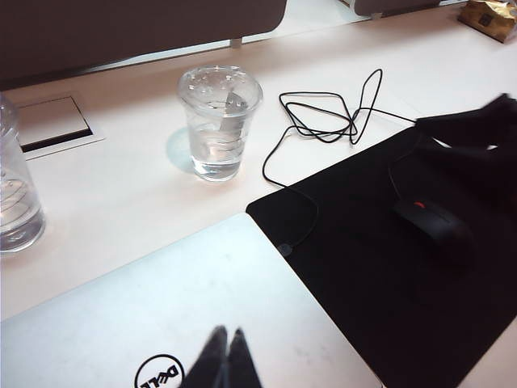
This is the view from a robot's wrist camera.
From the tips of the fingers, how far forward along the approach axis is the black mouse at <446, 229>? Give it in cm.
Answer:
roughly 31.4 centimeters
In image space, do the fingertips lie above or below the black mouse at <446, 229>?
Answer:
below
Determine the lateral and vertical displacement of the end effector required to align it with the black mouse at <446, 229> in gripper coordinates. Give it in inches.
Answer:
right by 9.0 inches; down by 7.0 inches
